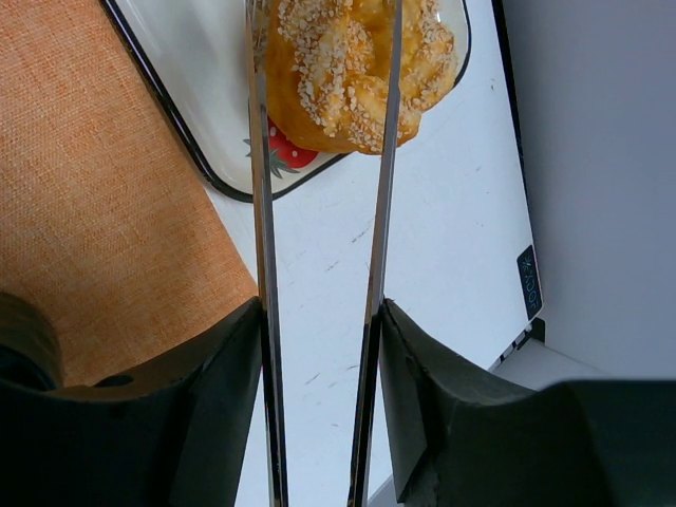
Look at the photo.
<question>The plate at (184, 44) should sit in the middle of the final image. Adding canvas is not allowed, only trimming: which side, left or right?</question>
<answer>Right</answer>
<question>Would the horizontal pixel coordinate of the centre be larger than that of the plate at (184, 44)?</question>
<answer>Yes</answer>
